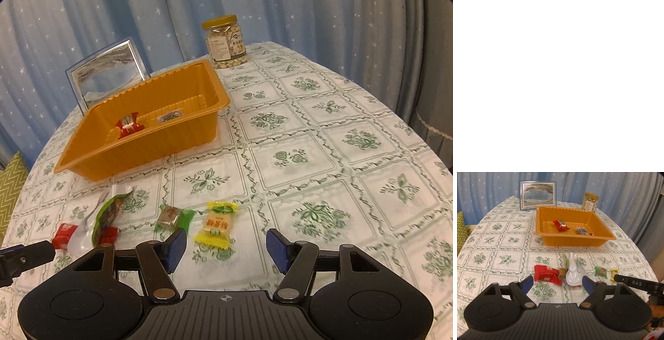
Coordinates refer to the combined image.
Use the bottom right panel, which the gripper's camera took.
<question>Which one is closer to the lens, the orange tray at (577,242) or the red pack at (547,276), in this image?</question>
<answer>the red pack</answer>
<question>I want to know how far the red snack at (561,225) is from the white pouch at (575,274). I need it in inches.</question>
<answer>8 in</answer>
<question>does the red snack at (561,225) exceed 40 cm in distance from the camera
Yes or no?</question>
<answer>no</answer>
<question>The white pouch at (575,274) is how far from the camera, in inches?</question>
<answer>8 in</answer>
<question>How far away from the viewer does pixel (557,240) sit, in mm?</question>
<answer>277 mm</answer>
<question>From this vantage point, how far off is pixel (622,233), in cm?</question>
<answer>46 cm</answer>
